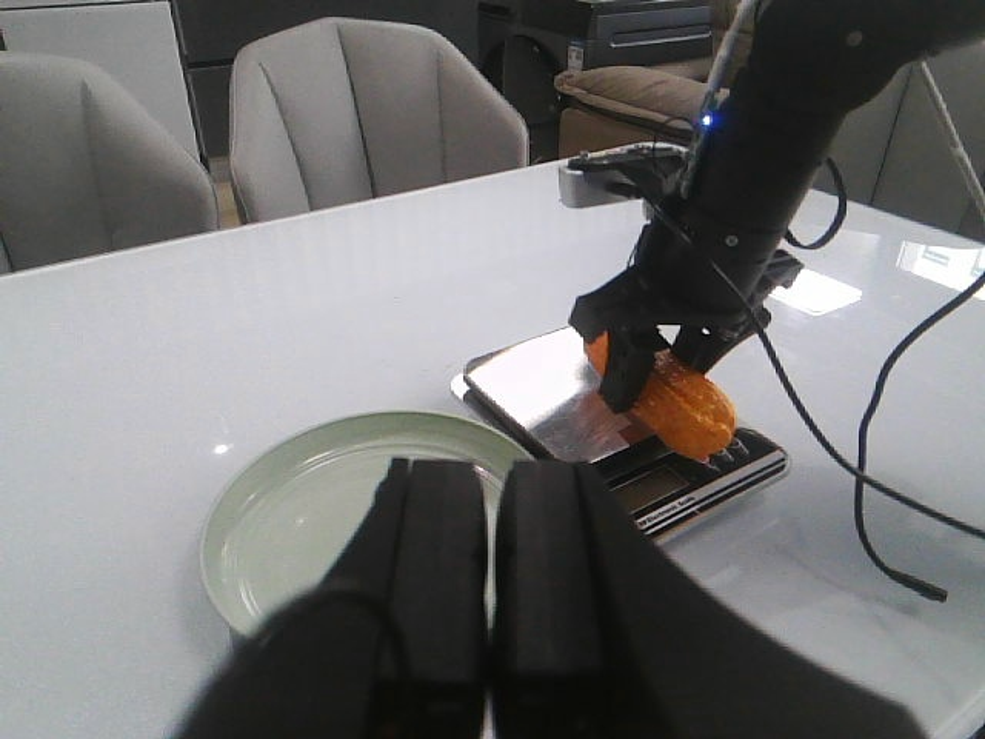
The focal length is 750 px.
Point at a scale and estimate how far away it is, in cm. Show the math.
Pixel: (534, 385)
Opposite edges: (477, 357), (730, 498)
Apparent size = sqrt((730 - 477)^2 + (498 - 357)^2) = 290 px
Actual size: about 19.9 cm
Depth = focal length * actual size / apparent size = 750 * 19.9 / 290 = 51.5 cm
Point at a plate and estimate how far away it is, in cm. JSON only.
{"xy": [279, 527], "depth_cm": 44.1}
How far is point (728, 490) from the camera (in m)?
0.454
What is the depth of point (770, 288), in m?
0.439
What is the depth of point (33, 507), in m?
0.474
